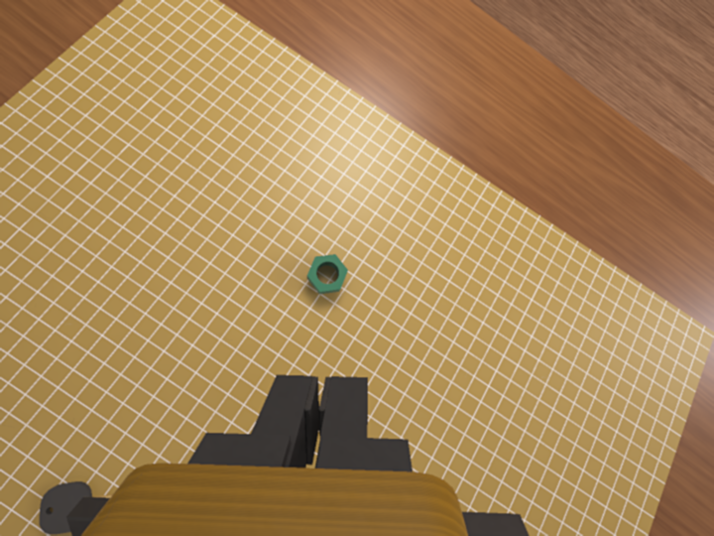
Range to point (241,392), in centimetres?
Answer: approx. 23.5 centimetres
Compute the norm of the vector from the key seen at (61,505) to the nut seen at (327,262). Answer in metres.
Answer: approx. 0.216 metres
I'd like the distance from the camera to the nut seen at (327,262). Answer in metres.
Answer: approx. 0.251 metres
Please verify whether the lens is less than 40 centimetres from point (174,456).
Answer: yes
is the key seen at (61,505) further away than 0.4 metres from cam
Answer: no
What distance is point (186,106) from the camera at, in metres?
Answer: approx. 0.272 metres
